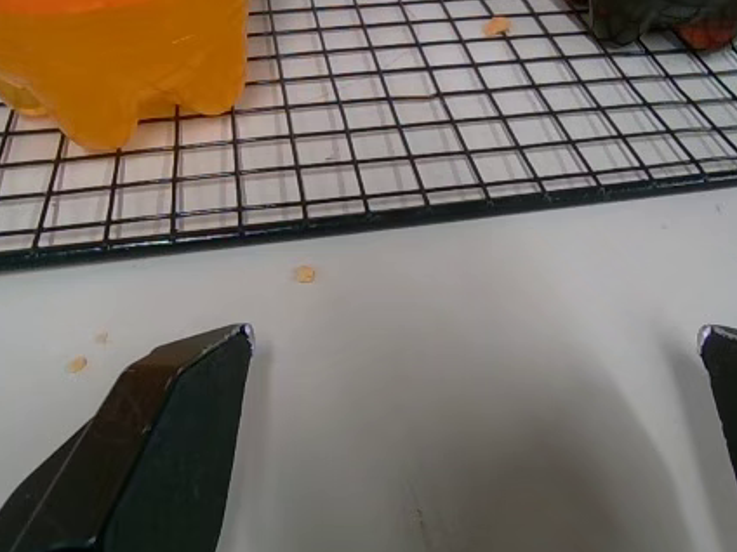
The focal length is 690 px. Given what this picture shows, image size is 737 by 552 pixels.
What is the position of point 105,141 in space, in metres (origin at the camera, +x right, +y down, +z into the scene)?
(-0.058, -0.030, 0.157)

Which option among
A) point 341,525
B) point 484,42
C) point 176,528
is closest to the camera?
point 176,528

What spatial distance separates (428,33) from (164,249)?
0.105 metres

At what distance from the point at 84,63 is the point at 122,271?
0.139 ft

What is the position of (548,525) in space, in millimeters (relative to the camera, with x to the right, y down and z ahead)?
(28, 38, 102)

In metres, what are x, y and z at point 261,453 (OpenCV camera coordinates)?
(-0.017, 0.029, 0.111)

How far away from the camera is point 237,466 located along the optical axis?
109 millimetres

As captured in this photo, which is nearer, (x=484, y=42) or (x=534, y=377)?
(x=534, y=377)

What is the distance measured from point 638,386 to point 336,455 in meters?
0.055

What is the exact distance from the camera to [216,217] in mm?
148

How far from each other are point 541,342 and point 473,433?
2.4cm

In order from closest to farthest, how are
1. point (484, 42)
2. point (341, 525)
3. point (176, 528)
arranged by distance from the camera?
point (176, 528) < point (341, 525) < point (484, 42)

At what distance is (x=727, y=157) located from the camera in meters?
0.158

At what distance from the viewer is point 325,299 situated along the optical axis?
5.24 inches

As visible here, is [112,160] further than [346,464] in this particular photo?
Yes

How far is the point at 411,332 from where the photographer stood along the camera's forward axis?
0.127 meters

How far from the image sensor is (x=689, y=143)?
16.4 centimetres

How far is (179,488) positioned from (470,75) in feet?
0.470

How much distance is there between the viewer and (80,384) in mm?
119

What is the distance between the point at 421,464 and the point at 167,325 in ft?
0.174

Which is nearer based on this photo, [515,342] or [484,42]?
[515,342]

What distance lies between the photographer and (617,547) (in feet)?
0.322

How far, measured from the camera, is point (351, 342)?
0.126 meters
